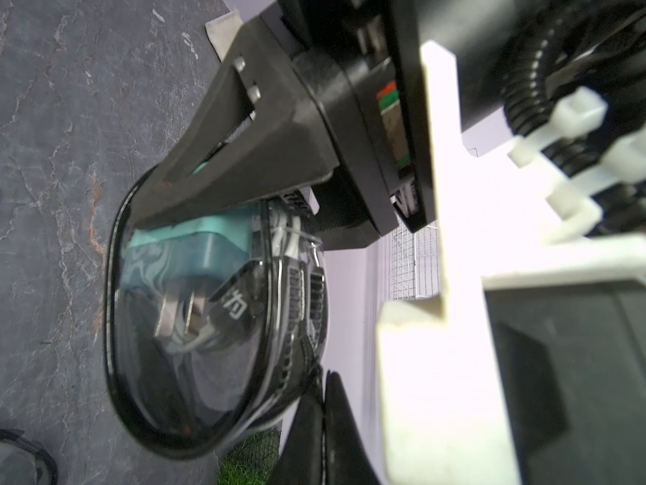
For this image, determine the depth of the surface at (34, 108). Give it in mm. Digits only. 271
Report the depth value at the surface at (348, 413). Give it in mm. Digits only. 78
From the camera, how far is the surface at (99, 329) in mm? Digits only. 311
the surface at (289, 466) further from lens than the surface at (10, 218) no
Judging by depth only, is the surface at (175, 93) nearer to the viewer than the surface at (12, 435)? no
Estimate the distance that separates the surface at (34, 108) and the surface at (99, 329). Give it in mm. Digits only. 229
